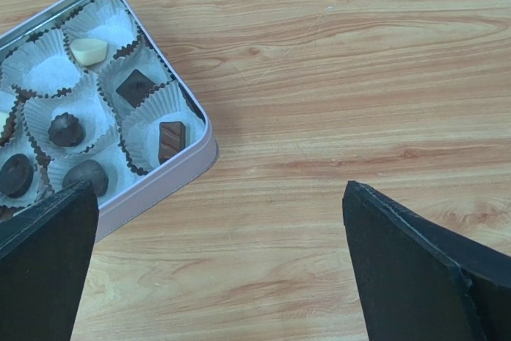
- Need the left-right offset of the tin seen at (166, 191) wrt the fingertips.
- It's 4.2 centimeters to the left.
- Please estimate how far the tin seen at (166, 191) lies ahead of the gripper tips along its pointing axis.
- Roughly 12.7 centimeters ahead of the tips.
